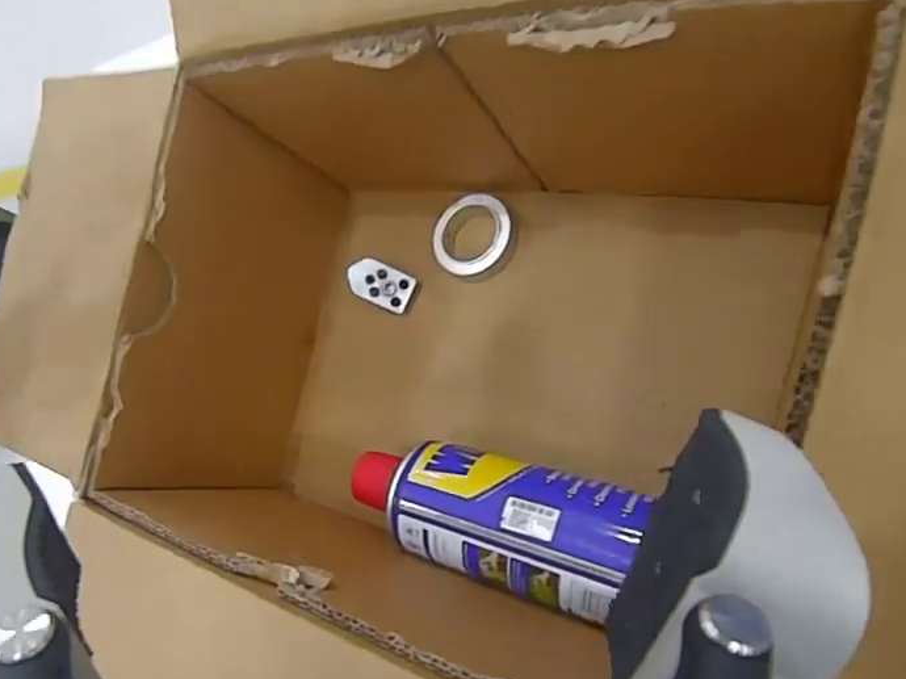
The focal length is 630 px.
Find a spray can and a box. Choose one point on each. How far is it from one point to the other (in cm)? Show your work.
Spray can: pixel (546, 536), depth ≈ 27.6 cm
Box: pixel (629, 5), depth ≈ 19.3 cm
Gap across the image ≈ 18.5 cm
Depth gap = 27.6 - 19.3 = 8.3 cm
Total distance = √(gap across the image² + depth gap²) = √(18.5² + 8.3²) = 20.3 cm
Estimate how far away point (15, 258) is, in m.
0.38
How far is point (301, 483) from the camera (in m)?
0.44
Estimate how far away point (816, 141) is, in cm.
22.8
